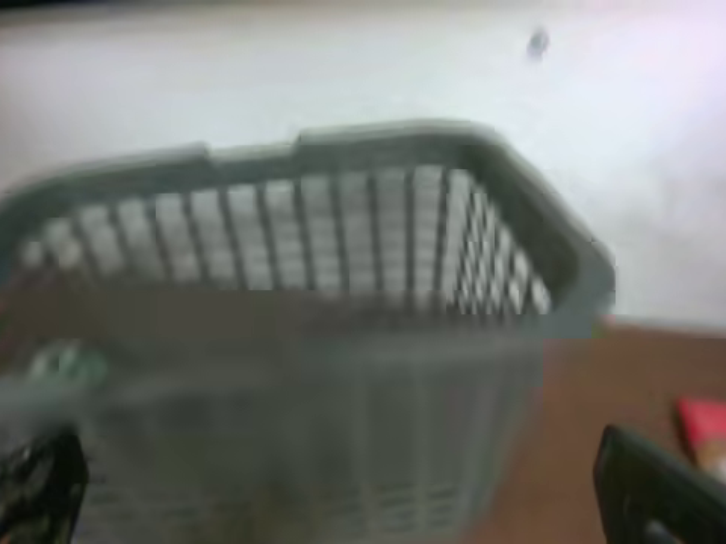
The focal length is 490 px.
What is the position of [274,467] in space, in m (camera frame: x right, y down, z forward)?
(-0.054, 0.119, 0.295)

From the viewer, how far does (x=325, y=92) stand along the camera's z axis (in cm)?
56.7

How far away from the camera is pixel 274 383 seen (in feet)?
0.732

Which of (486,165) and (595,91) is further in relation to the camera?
(595,91)

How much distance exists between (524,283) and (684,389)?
334mm

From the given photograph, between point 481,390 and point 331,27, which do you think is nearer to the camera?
point 481,390

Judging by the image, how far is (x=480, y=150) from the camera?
0.421 metres

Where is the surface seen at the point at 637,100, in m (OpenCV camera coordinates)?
(0.272, -0.171, 0.493)

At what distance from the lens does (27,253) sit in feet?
1.347

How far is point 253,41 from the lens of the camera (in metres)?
0.553

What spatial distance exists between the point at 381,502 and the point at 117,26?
1.994ft

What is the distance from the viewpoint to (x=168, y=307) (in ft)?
1.740

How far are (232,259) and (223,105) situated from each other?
22.1 centimetres

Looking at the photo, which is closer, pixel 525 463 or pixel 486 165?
pixel 486 165

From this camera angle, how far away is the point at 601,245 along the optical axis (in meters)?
0.590

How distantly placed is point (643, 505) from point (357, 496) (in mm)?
283

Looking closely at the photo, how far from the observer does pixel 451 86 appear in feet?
1.739

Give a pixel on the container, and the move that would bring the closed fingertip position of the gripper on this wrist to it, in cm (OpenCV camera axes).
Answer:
(289, 287), offset (-7.7, -1.7, 44.0)
